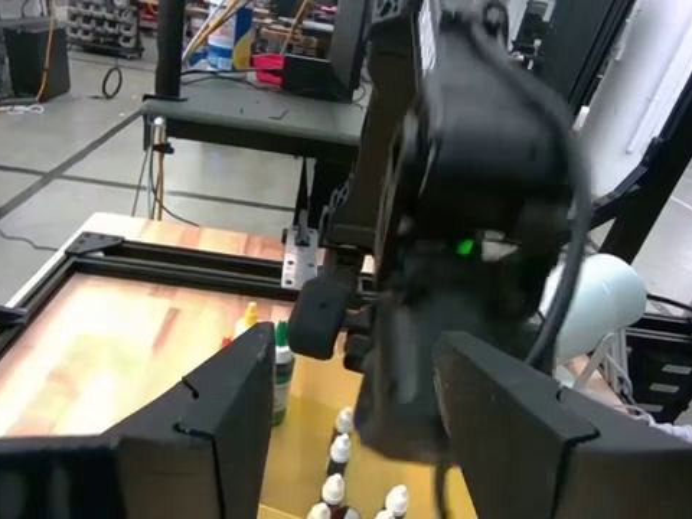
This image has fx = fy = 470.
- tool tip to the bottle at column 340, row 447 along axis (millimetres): 236
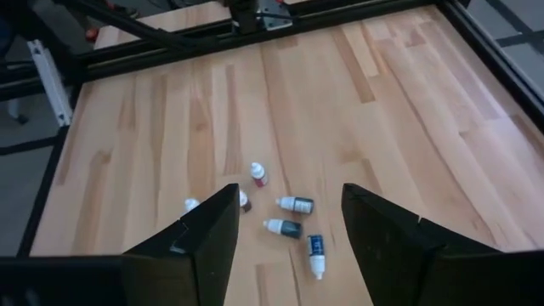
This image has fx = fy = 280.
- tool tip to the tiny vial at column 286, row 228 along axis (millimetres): 186
